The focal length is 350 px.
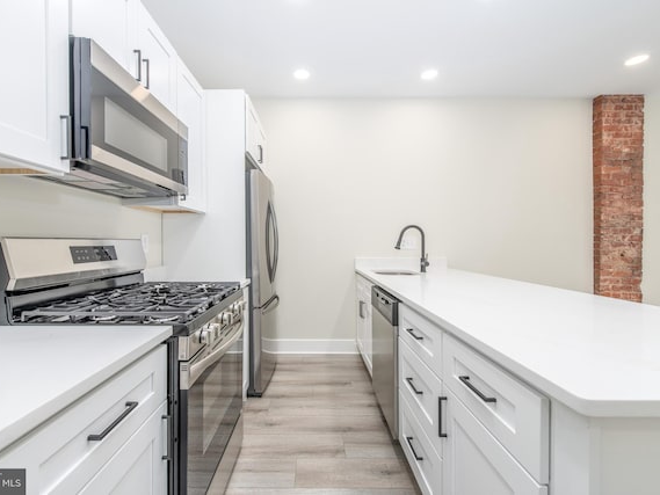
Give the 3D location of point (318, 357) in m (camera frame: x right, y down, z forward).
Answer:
(-0.12, 1.10, 3.46)

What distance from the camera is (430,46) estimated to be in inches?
107

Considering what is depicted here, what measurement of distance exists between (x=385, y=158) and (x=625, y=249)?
103 inches

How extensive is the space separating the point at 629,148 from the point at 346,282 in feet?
10.4

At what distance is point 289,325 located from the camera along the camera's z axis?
3562mm

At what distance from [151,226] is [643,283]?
15.3 feet

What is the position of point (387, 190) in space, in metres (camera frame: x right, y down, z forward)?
(0.60, -0.59, 3.65)

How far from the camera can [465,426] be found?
1043 mm

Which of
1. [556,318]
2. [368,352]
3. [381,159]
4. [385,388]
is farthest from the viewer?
[381,159]

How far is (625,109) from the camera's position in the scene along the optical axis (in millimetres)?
3636

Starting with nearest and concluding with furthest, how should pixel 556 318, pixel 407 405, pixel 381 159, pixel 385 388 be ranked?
pixel 556 318, pixel 407 405, pixel 385 388, pixel 381 159

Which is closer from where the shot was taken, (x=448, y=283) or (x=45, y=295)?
(x=45, y=295)

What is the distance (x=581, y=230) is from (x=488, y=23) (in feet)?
7.96

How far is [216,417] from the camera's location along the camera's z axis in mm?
1367

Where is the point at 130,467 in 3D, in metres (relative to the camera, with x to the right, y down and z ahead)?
(-0.48, 0.53, 0.82)

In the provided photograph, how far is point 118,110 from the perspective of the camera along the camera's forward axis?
1.27m

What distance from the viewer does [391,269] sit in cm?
357

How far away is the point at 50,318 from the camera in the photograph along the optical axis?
1.07 m

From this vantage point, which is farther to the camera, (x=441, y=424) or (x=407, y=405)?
(x=407, y=405)

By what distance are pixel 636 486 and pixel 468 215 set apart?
10.9 feet

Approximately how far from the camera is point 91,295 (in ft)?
4.95

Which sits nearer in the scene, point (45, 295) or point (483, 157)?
point (45, 295)

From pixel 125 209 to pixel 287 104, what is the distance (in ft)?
6.95
